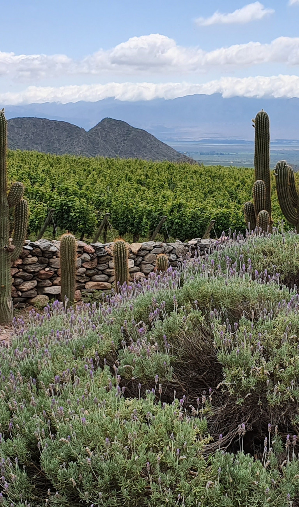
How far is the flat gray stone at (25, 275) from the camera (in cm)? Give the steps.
Edge pixels: (16, 273), (32, 278)
True size ≈ 31.7 cm
Apparent size = √((32 − 16)² + (278 − 273)²) = 17 px
Focal length ≈ 470 px
Distance = focal length × true size / apparent size = 470 × 31.7 / 17 = 876.4 cm
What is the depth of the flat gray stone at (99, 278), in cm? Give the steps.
Edge pixels: (90, 278), (109, 278)
True size ≈ 36.4 cm
Apparent size = 109 − 90 = 19 px
Distance = focal length × true size / apparent size = 470 × 36.4 / 19 = 900.4 cm
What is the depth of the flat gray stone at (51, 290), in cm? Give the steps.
Edge pixels: (42, 290), (61, 290)
True size ≈ 35.8 cm
Apparent size = 61 − 42 = 19 px
Distance = focal length × true size / apparent size = 470 × 35.8 / 19 = 885.6 cm
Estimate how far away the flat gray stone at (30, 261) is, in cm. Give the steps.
Edge pixels: (23, 261), (37, 259)
True size ≈ 27.8 cm
Apparent size = √((37 − 23)² + (261 − 259)²) = 14 px
Distance = focal length × true size / apparent size = 470 × 27.8 / 14 = 933.3 cm
